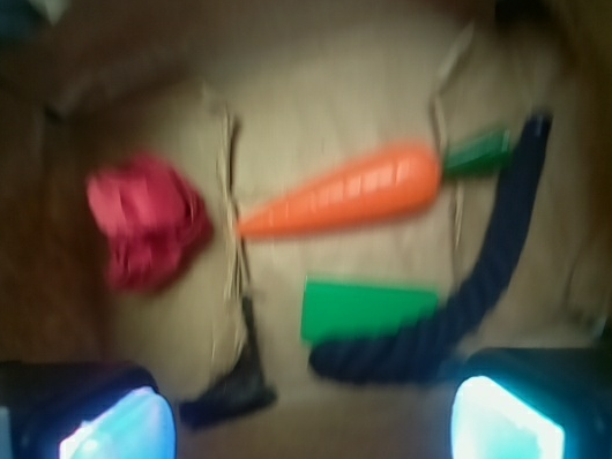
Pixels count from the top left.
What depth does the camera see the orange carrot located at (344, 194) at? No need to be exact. Estimated at 7 inches.
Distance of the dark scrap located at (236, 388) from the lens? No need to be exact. 7 inches from the camera.
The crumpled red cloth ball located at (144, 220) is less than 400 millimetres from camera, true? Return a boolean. true
